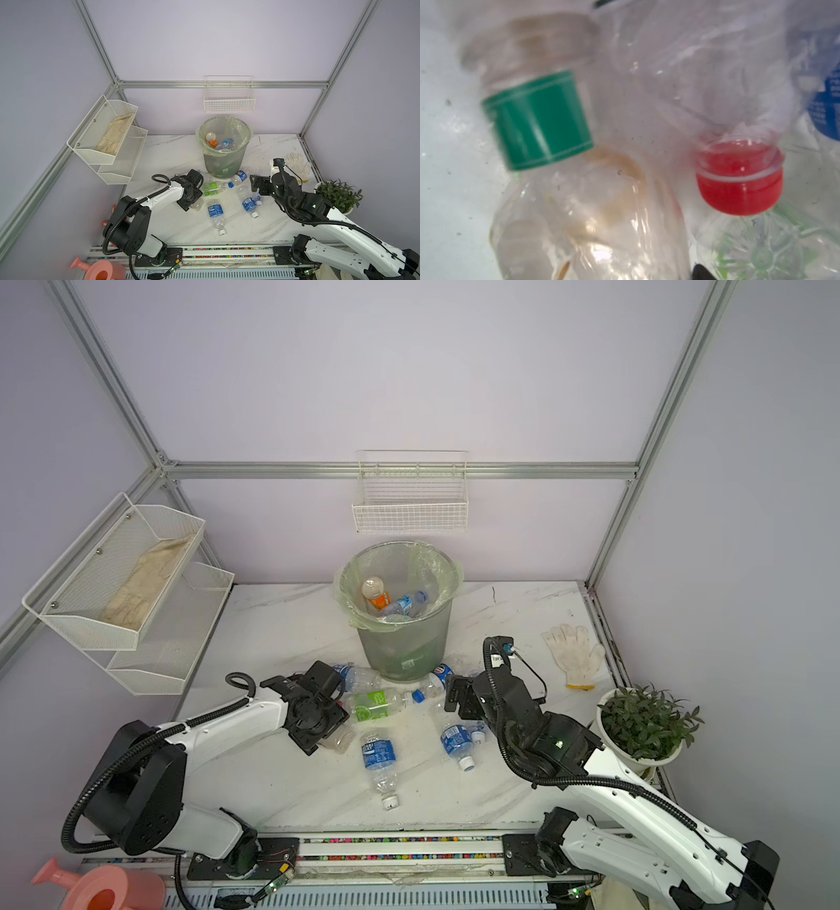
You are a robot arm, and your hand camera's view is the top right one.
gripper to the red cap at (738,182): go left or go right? Hmm, right.
